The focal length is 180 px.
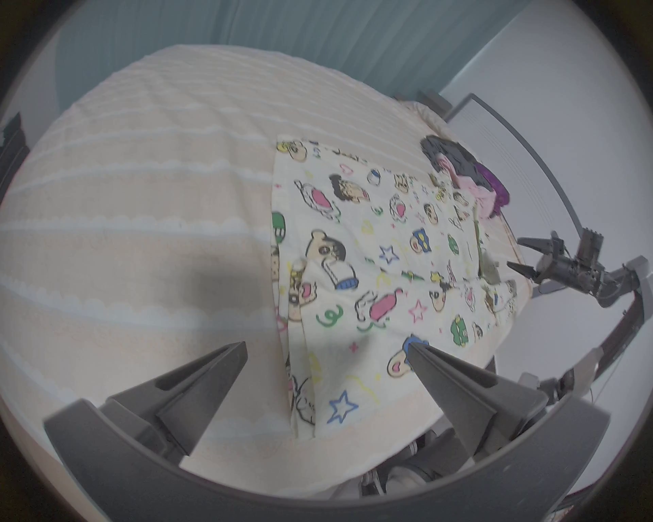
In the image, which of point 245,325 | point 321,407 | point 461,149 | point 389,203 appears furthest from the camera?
point 461,149

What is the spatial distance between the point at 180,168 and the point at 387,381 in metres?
0.29

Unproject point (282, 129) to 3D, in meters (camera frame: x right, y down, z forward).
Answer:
(-0.068, -0.206, 0.234)

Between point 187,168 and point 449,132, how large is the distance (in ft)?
4.11

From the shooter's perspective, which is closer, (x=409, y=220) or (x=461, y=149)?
(x=409, y=220)

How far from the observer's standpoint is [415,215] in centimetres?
27.5

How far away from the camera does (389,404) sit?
0.13 m

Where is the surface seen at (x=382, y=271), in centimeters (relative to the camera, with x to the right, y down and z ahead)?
(5.3, 1.0, 15.8)

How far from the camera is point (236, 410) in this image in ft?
0.29

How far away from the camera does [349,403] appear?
107 millimetres

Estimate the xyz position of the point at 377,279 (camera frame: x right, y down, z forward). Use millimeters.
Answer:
(45, 16, 150)

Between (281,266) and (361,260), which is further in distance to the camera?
(361,260)

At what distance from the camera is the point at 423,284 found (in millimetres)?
183

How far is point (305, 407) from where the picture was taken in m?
0.09

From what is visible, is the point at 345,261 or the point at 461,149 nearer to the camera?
the point at 345,261

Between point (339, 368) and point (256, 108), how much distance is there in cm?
38.7

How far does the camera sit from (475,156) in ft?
2.66

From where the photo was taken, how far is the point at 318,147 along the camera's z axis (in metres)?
0.24

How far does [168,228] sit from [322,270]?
0.14 metres

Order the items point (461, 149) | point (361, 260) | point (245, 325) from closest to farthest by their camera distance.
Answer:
point (245, 325)
point (361, 260)
point (461, 149)

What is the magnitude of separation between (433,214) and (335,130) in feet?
0.83

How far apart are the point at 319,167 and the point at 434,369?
0.799 feet

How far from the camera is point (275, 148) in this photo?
0.21 metres
